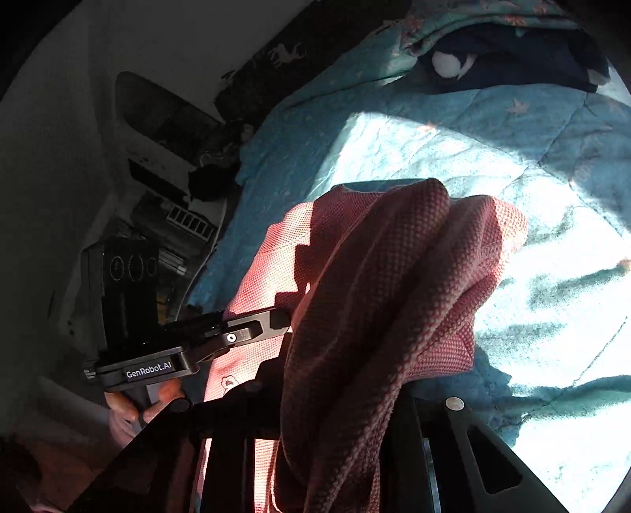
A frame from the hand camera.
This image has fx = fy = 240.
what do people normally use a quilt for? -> It's used as a bed covering to keep someone warm.
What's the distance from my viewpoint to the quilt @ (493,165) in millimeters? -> 114 mm
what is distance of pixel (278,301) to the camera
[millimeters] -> 152 mm
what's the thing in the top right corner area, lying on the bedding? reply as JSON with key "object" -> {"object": "dark navy cloth with white patches"}
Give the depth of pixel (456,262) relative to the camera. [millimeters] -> 61 mm
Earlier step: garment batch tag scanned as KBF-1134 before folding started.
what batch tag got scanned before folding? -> KBF-1134
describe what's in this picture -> A hand-held gripper and a second gripper at the bottom of the view are by a pink textured cloth, above a sunlit light blue quilt in an otherwise dim room.
